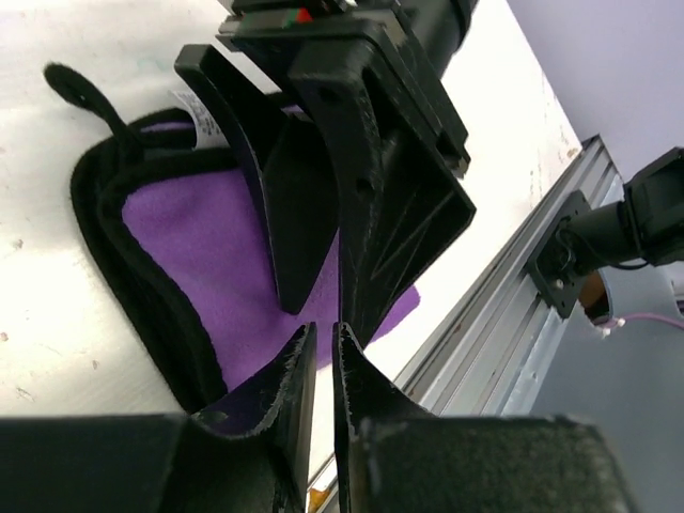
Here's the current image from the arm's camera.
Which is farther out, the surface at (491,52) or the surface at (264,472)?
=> The surface at (491,52)
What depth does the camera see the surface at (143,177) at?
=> 17.8 centimetres
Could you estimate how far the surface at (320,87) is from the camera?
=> 11.2 centimetres
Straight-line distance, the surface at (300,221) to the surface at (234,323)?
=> 5.5 centimetres
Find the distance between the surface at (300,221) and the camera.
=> 19.3 centimetres
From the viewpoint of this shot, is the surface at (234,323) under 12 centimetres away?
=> No
